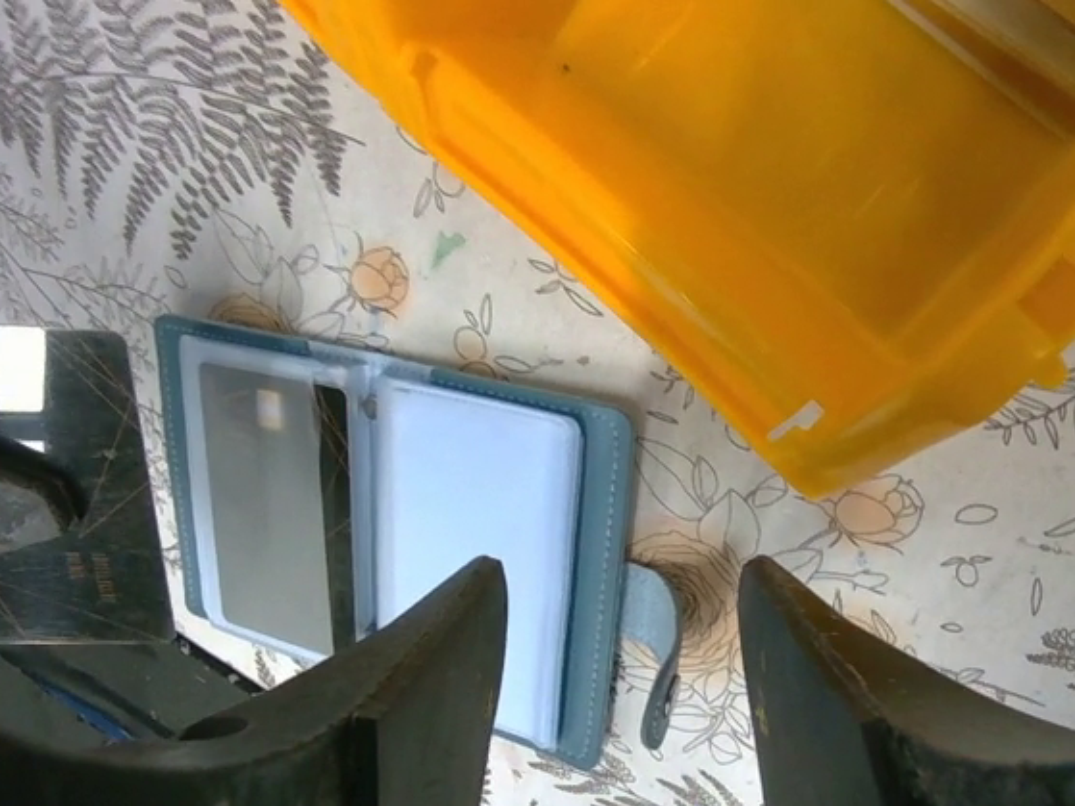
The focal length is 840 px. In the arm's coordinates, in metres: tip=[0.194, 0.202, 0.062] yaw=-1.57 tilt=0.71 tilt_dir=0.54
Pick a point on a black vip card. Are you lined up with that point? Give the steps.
Black vip card: at (31, 385)
Where the gripper would land if it went straight down: (720, 485)
Gap right in the picture: about -0.137 m
Gap up in the picture: about 0.027 m
Picture right, in the arm's axes = (cos(yaw), sin(yaw)) = (cos(-1.57), sin(-1.57)) = (0.001, -1.000)
Picture up, in the arm's axes = (-sin(yaw), cos(yaw)) = (1.000, 0.001)
Move = gap right * picture right + gap up * picture up = -0.137 * (0.001, -1.000) + 0.027 * (1.000, 0.001) = (0.027, 0.137) m
Target = tip + move = (0.194, 0.202) + (0.027, 0.137) = (0.221, 0.339) m
Length of the move = sqrt(0.027^2 + 0.137^2) = 0.140 m
Lined up (within 0.02 m)? 0.140 >= 0.02, so no
